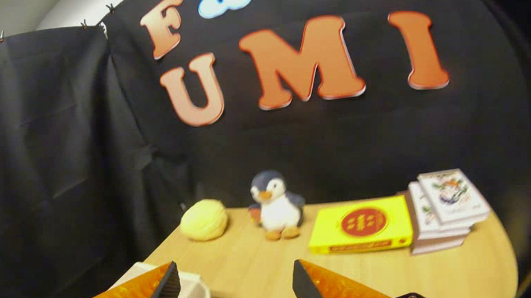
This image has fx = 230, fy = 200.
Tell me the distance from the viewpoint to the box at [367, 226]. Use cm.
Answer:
46.5 cm
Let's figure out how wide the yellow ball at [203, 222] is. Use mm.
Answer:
154 mm
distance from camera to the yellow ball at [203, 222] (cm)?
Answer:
70.3 cm
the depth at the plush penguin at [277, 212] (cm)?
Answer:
61.7 cm
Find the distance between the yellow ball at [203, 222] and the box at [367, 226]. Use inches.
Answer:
18.9 in
